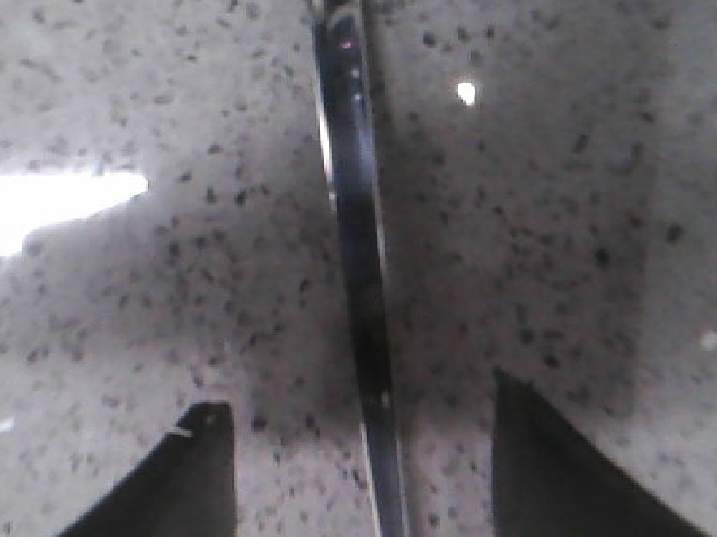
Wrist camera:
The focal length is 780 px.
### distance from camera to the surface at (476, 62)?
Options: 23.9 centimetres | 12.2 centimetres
12.2 centimetres

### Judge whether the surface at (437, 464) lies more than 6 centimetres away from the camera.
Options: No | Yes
Yes

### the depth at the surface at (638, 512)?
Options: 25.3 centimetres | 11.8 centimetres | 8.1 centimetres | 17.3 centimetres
8.1 centimetres

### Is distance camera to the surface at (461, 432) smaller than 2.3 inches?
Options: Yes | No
No

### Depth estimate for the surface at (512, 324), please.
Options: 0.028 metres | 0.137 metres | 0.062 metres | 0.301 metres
0.137 metres

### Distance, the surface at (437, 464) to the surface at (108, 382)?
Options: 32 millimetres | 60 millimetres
60 millimetres

